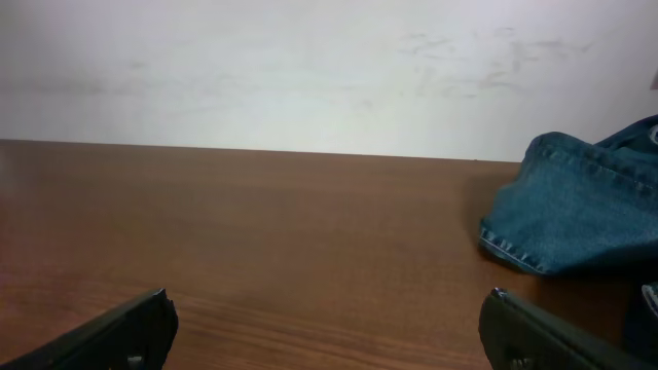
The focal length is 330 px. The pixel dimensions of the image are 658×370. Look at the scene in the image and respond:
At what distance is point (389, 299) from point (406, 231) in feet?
0.377

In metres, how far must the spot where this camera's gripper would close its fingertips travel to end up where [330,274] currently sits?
0.270

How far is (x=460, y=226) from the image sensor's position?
1.388ft

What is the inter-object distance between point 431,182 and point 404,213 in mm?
104

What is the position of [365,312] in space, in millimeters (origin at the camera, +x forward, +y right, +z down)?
(311, 37, 121)

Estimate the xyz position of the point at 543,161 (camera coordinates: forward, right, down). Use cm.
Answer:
(34.1, 22.4, -2.3)

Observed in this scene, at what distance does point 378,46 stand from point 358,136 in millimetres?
160

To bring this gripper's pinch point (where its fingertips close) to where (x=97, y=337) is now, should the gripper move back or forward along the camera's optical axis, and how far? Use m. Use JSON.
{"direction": "back", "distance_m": 0.029}

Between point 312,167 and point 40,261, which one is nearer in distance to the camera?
point 40,261

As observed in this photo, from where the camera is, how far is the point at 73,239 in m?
0.437

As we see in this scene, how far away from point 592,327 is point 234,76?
0.619 metres

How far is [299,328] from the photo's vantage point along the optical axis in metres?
0.299

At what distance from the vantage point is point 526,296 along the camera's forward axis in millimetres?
318

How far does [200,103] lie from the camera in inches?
26.25

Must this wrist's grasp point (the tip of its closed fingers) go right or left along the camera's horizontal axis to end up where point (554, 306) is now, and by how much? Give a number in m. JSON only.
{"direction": "right", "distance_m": 0.211}

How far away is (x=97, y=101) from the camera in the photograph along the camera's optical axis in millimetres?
719

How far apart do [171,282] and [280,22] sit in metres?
0.442

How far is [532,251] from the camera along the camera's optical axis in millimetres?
325

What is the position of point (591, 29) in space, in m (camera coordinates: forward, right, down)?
(0.478, 0.384, -0.224)

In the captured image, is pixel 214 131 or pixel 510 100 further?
pixel 214 131

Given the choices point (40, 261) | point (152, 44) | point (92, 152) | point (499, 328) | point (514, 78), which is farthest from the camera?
point (92, 152)

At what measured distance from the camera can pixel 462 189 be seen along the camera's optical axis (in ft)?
1.656

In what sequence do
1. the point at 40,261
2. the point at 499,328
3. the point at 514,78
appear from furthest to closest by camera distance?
the point at 514,78, the point at 40,261, the point at 499,328

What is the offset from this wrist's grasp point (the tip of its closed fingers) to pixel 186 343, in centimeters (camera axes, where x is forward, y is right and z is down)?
(19.5, -12.2, 10.5)

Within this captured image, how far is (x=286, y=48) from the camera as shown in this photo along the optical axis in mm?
583

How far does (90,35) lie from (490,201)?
0.787m

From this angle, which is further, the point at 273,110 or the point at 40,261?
the point at 273,110
